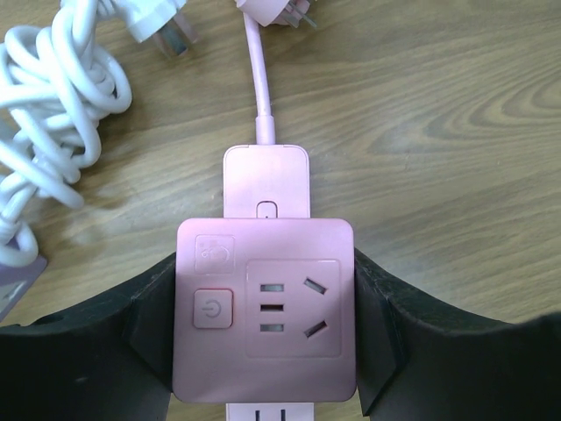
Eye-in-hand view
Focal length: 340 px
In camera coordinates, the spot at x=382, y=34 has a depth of 8 inches.
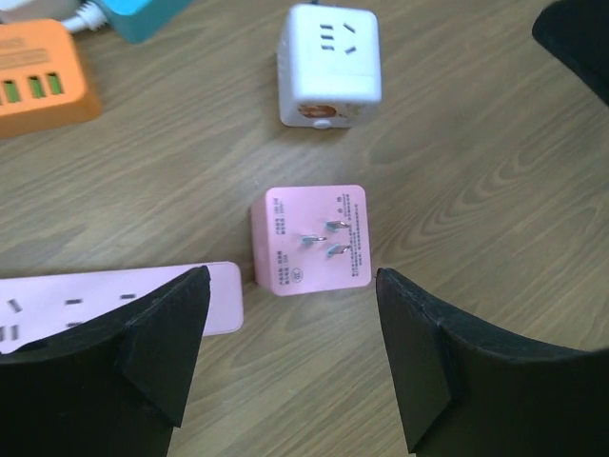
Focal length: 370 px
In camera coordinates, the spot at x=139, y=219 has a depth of 10 inches.
